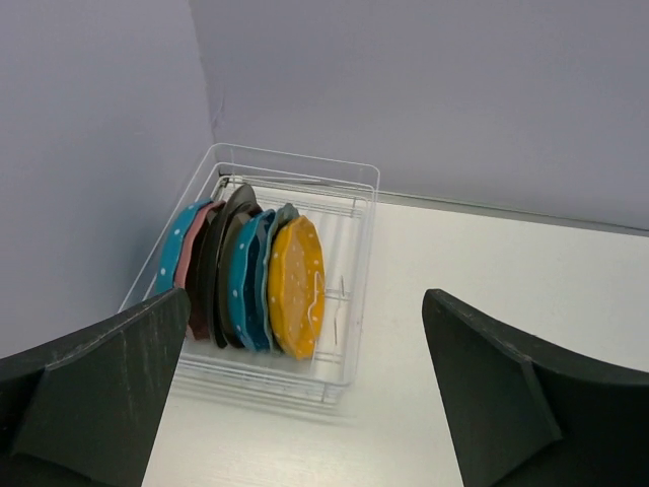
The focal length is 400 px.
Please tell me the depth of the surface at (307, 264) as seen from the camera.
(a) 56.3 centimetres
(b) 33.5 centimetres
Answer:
(a) 56.3 centimetres
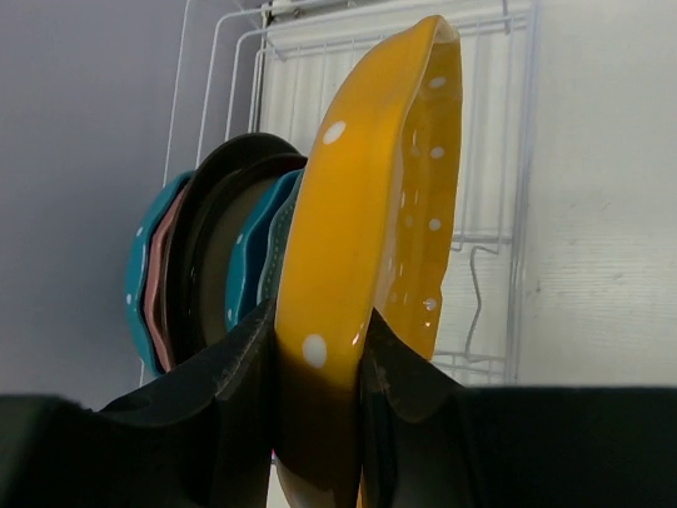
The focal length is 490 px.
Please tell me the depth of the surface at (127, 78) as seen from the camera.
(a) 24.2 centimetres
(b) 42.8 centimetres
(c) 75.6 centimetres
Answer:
(b) 42.8 centimetres
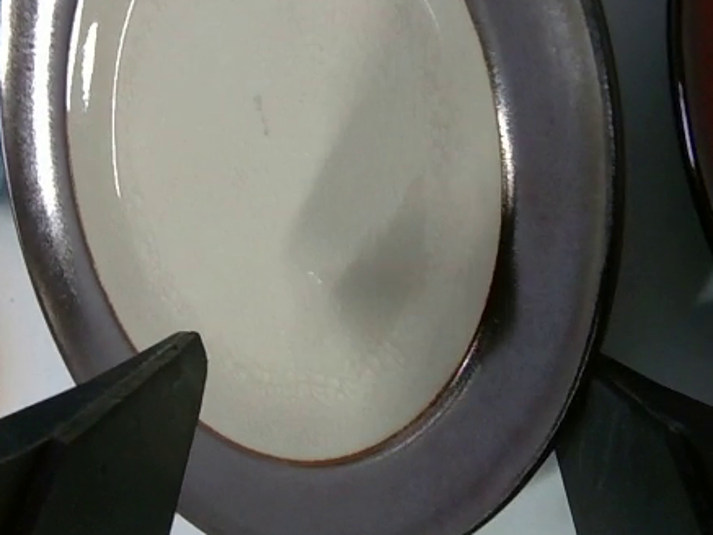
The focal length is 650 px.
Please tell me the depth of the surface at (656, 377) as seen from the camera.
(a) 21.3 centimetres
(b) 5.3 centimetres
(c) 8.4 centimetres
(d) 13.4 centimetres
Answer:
(d) 13.4 centimetres
